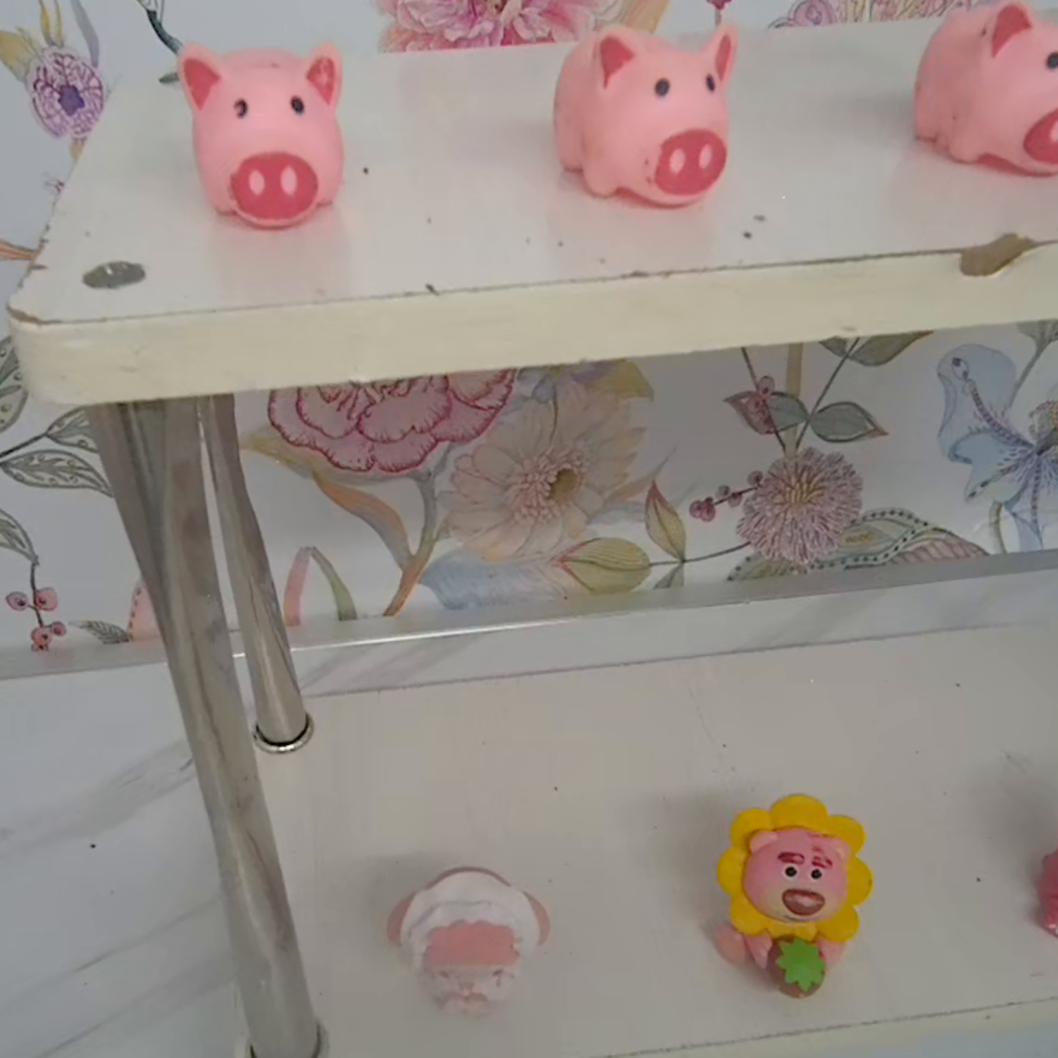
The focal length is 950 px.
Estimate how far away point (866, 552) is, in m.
0.708
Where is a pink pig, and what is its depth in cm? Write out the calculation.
Position in the image: (258, 94)
Edges: (195, 136), (340, 135)
Span in pixels = √((340 − 195)² + (136 − 135)²) = 145 px
Real span ≈ 2.9 cm
Distance = focal length × real span / span in pixels = 950 × 2.9 / 145 = 19.0 cm
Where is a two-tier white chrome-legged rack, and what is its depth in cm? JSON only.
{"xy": [579, 777], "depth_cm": 45.9}
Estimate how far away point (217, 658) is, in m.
0.235
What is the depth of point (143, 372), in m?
0.176
